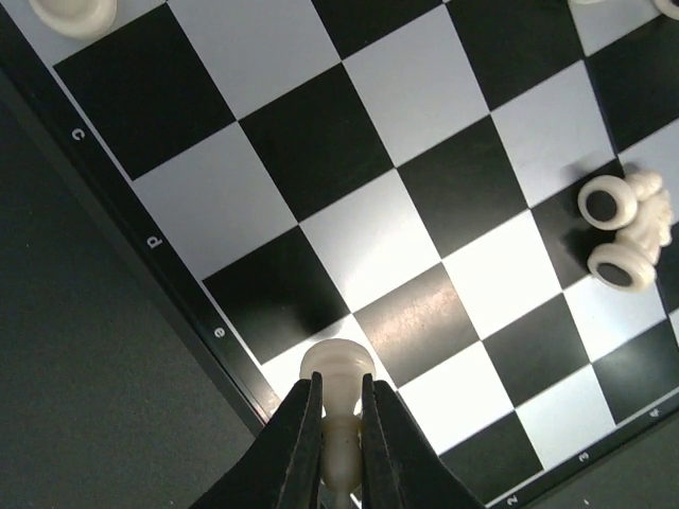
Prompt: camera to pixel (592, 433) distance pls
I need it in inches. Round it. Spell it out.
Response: Six inches

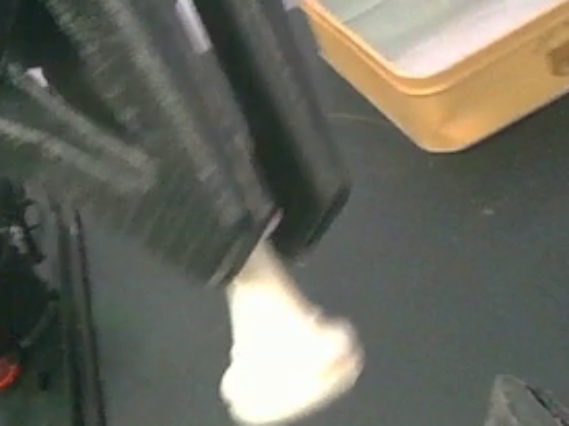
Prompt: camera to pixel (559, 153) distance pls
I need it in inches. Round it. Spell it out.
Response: Eighteen inches

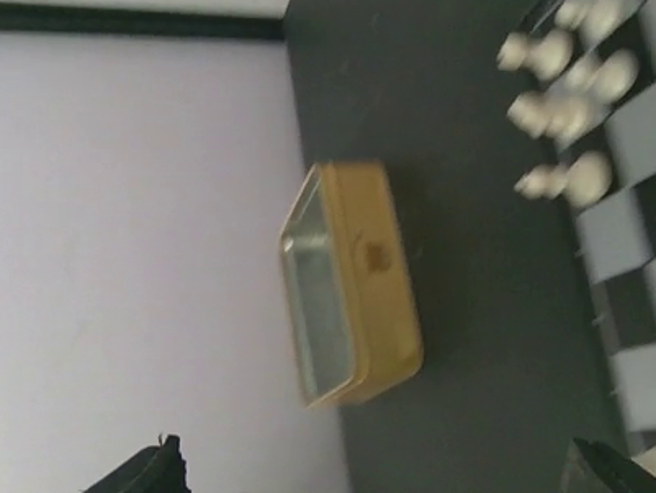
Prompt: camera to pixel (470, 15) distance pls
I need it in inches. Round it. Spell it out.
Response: Fifteen inches

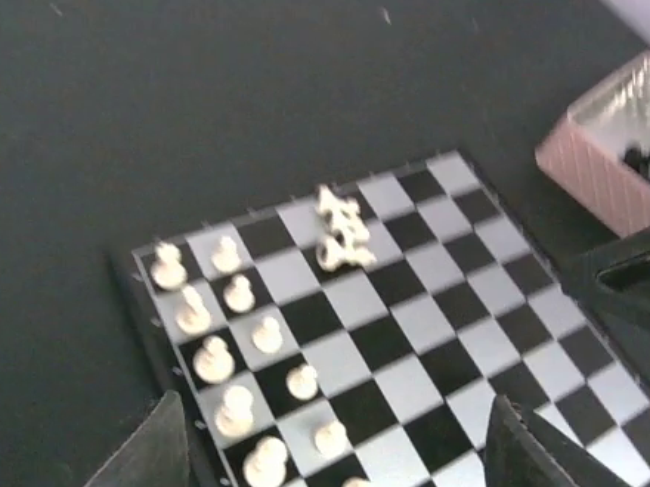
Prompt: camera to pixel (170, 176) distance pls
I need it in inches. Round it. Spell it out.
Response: Sixteen inches

